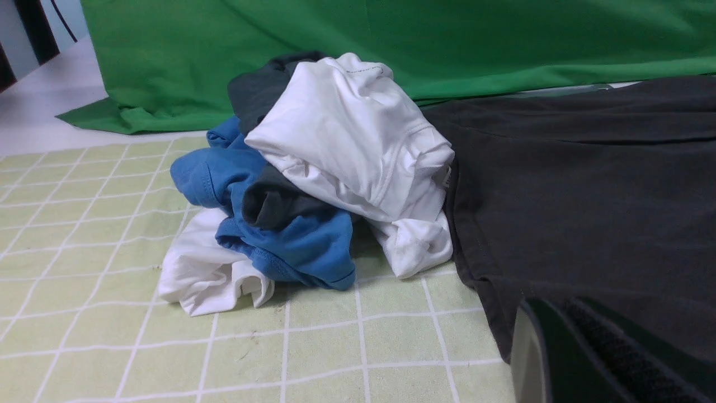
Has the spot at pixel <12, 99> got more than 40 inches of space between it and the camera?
Nope

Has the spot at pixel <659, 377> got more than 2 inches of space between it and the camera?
Yep

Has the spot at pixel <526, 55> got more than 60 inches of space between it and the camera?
Nope

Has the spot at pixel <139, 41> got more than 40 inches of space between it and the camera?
Nope

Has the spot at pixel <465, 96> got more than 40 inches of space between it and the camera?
Nope

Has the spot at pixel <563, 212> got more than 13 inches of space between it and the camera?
Yep

